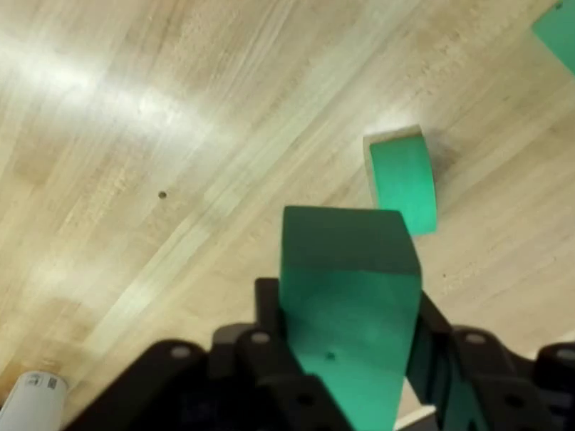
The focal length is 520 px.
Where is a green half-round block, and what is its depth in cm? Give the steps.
Pixel: (405, 184)
Endpoints: (392, 131), (414, 235)
Apparent size = sqrt((414 - 392)^2 + (235 - 131)^2) = 106 px
Physical size: about 7.4 cm
Distance = focal length * physical size / apparent size = 520 * 7.4 / 106 = 36.3 cm
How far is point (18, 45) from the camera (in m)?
0.335
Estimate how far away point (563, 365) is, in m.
0.115
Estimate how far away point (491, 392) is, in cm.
9.8
